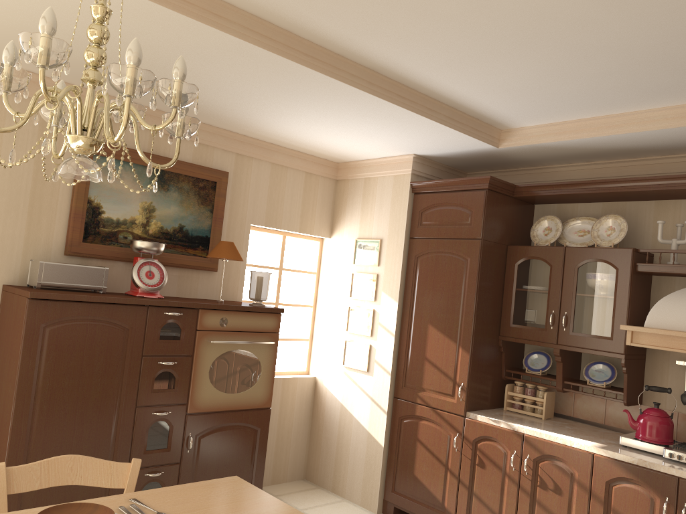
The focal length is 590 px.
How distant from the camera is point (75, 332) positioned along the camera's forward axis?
2977 mm

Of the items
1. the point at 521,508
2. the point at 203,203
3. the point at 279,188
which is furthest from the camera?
the point at 279,188

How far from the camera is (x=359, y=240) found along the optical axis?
4.49 m

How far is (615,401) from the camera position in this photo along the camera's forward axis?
3.60 m

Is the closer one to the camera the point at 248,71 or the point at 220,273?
the point at 248,71

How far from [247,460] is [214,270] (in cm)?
125

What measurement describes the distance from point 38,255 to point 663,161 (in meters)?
3.65

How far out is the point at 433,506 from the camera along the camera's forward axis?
3.79 meters

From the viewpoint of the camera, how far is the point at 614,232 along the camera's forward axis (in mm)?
3557

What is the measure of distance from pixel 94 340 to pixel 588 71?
107 inches

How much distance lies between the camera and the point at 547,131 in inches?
138

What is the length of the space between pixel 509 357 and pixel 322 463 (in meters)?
1.65

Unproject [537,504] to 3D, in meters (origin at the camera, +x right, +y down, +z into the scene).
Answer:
(1.07, 1.37, 3.28)

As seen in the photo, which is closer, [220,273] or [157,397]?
[157,397]

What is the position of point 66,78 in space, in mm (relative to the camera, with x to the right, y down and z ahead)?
(-1510, -976, 3246)

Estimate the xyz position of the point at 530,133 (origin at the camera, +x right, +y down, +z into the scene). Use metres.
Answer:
(1.13, -0.74, 3.58)

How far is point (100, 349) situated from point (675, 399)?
3001 mm

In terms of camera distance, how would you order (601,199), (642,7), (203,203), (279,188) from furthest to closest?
(279,188), (203,203), (601,199), (642,7)

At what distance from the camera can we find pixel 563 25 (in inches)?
88.8

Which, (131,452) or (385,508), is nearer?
(131,452)

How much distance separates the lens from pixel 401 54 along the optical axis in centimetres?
269

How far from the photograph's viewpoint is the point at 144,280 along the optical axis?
3.37m

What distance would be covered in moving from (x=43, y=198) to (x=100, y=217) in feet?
1.05
